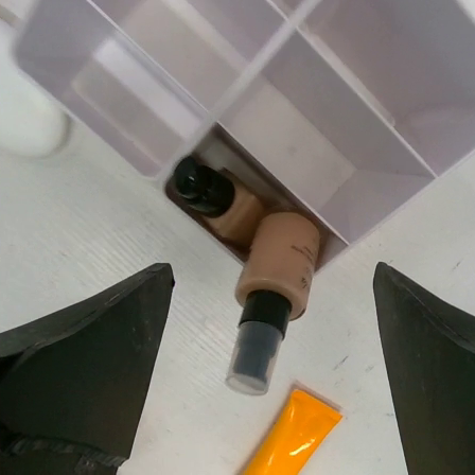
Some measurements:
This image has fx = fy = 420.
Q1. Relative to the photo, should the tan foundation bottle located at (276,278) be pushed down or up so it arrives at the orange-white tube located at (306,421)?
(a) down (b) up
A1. a

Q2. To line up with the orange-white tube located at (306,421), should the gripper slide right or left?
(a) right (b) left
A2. a

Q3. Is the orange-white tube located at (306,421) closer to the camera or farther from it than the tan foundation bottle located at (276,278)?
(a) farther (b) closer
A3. a

